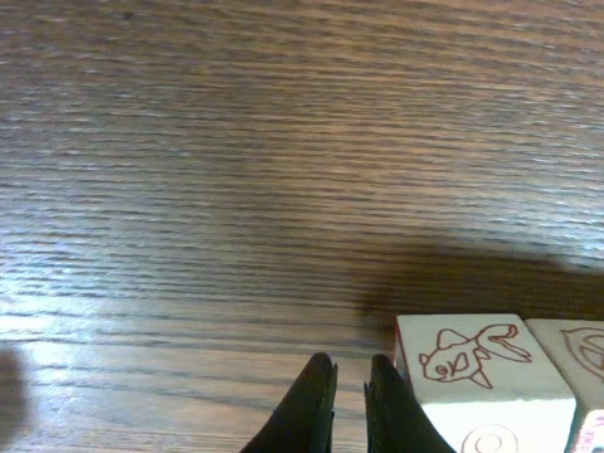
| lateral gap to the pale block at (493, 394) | Right 3 cm |
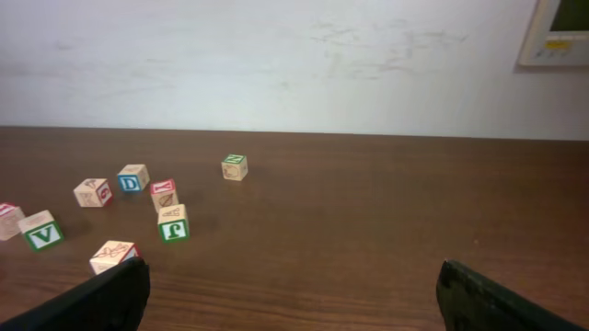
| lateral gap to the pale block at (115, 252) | Left 18 cm |
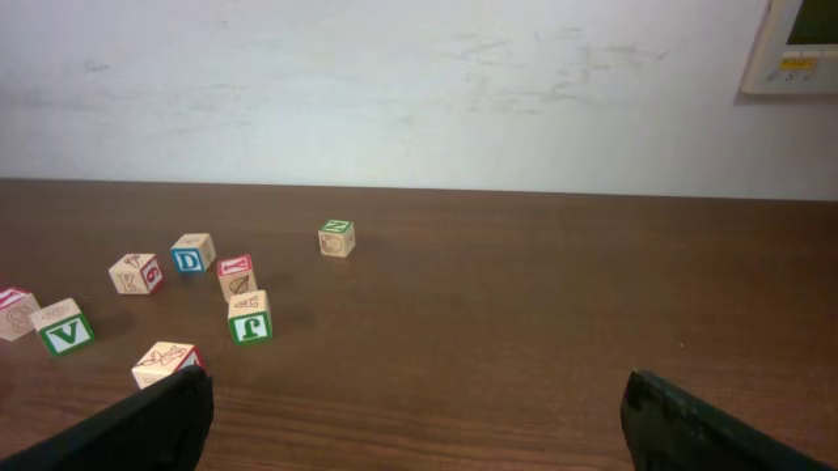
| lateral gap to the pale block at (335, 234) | Left 9 cm |
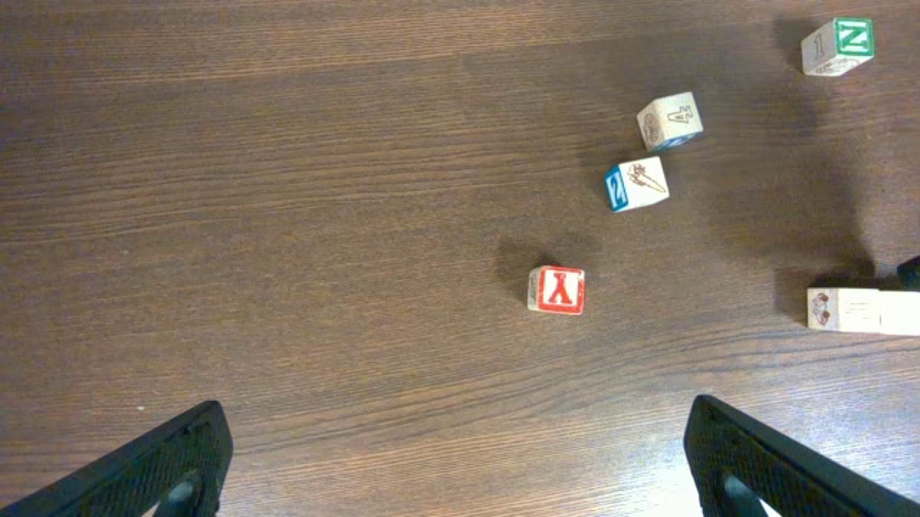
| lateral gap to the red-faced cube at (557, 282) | Right 6 cm |
